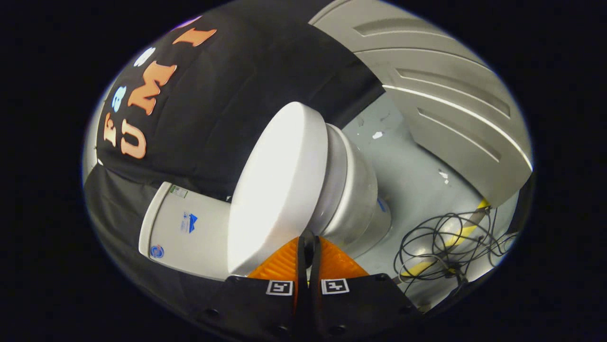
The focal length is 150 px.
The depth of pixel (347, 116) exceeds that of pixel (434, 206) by 675 mm.
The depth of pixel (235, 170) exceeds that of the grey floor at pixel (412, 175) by 651 mm.
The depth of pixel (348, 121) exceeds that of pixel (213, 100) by 374 mm.
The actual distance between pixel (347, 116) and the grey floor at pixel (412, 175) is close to 768 mm.
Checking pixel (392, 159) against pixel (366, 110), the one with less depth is pixel (392, 159).
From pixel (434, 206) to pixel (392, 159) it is 332 mm.
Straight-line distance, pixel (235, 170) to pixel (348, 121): 1017 mm.
